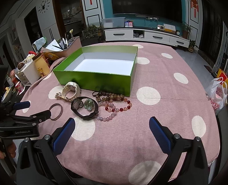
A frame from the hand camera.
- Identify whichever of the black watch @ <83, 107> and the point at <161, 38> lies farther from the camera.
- The farther one is the point at <161, 38>.
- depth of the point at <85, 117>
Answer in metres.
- I'd estimate 0.202 m.
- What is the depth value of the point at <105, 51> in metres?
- Roughly 0.370 m from the viewpoint.
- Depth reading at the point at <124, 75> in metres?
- It's 0.190 m away.
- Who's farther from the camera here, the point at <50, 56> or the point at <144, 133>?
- The point at <50, 56>, it's more distant.
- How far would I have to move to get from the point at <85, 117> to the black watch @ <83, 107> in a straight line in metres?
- approx 0.039 m
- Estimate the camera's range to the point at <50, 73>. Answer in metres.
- 0.391 m.
